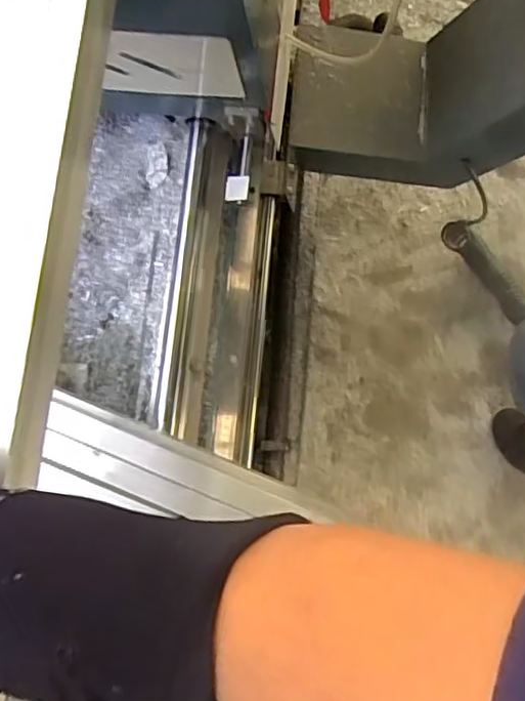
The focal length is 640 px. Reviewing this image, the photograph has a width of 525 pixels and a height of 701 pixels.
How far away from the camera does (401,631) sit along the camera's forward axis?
16.2cm

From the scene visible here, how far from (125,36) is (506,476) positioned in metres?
1.091

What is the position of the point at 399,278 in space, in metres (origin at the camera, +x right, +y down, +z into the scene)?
(0.289, -0.152, 1.323)

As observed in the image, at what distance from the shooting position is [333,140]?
902 mm

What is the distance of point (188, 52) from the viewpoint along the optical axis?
0.588 m

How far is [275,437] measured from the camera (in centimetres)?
109.7

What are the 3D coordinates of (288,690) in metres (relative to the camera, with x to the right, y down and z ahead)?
(0.007, 0.080, 0.171)

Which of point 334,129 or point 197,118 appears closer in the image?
point 197,118

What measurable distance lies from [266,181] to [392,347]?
551 mm

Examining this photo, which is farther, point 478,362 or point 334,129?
point 478,362

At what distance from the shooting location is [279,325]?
1.087m

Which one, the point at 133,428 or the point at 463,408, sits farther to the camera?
the point at 463,408

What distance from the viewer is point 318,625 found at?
0.173 meters

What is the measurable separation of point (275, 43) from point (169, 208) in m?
0.250

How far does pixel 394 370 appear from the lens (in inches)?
51.85

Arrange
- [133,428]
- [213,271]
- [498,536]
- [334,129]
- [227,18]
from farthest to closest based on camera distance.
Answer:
[498,536] > [334,129] > [213,271] > [133,428] > [227,18]

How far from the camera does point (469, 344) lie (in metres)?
1.330

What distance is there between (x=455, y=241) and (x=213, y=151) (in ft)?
2.129

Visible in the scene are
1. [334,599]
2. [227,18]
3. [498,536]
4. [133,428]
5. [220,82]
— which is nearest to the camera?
[334,599]

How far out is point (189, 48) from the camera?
1.907ft

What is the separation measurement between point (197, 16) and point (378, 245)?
86.8 centimetres

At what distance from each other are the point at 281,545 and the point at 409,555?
37 millimetres

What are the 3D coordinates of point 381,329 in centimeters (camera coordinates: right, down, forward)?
(24.8, -4.6, 132.6)
